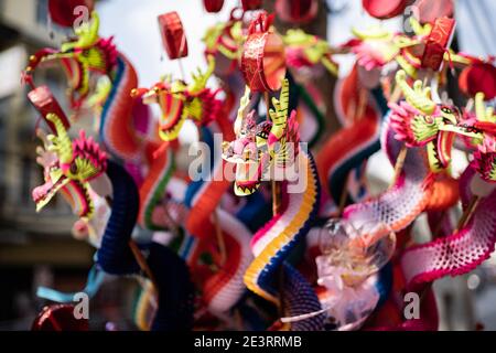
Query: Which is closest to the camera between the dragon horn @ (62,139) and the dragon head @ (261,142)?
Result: Weighing the dragon horn @ (62,139) against the dragon head @ (261,142) for camera distance, the nearer is the dragon head.
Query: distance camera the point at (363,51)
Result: The camera depth at the point at (363,51) is 0.894 meters.
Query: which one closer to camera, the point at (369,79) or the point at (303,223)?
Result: In the comparison between the point at (369,79) and the point at (303,223), the closer to the camera is the point at (303,223).
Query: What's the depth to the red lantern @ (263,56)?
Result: From where the picture was taken, the red lantern @ (263,56) is about 0.712 meters away.
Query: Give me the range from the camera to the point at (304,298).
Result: The image puts the point at (304,298) at a depth of 0.803 meters.
